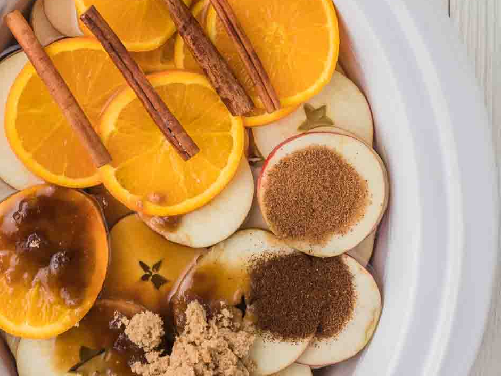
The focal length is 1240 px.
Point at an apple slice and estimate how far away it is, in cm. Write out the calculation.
Position in the image: (236, 288)
Edges: (214, 244), (280, 369)
Size in pixels = √((280 − 214)² + (369 − 244)²) = 141 px
Actual size ≈ 6.8 cm
Depth = focal length × actual size / size in pixels = 1240 × 6.8 / 141 = 59.8 cm
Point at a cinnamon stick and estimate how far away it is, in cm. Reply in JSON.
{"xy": [233, 29], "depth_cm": 59.3}
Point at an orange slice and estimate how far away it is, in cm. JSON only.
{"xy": [281, 33], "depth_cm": 59.7}
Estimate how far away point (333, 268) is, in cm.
59.9
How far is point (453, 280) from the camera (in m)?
0.56
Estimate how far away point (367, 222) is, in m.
0.60
